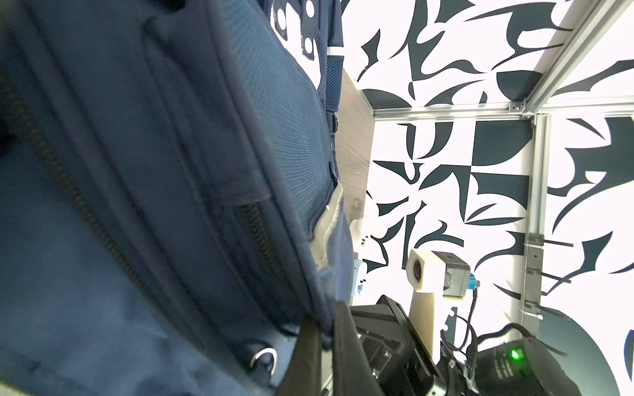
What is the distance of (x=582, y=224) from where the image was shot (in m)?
0.54

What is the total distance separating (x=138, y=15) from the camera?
0.06 metres

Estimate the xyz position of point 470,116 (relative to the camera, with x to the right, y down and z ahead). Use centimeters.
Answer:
(44.2, -20.8, 67.4)

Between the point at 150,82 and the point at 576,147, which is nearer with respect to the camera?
the point at 150,82

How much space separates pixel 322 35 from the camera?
0.25 metres

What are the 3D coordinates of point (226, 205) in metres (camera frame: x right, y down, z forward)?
(-0.031, 0.005, 0.070)

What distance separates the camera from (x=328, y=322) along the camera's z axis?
0.08 meters

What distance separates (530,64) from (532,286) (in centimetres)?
48.8

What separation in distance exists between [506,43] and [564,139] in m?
0.33

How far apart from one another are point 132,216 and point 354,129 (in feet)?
1.84

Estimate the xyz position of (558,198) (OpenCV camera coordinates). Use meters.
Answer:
(0.595, 0.021, 0.564)

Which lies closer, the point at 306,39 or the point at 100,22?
the point at 100,22

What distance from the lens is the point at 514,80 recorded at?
1.743ft

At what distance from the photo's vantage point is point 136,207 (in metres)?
0.07

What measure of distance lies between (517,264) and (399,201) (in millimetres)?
337

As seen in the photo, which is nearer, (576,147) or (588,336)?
(588,336)

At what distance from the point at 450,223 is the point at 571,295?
29.0cm

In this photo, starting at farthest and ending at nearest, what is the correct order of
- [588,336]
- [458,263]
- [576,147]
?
[576,147] > [588,336] > [458,263]

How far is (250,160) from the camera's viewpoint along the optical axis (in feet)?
0.21

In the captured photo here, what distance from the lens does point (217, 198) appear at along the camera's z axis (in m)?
0.07

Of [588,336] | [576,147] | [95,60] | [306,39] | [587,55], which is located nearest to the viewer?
[95,60]

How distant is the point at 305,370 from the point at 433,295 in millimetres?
174

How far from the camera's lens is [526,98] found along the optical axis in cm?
58.7
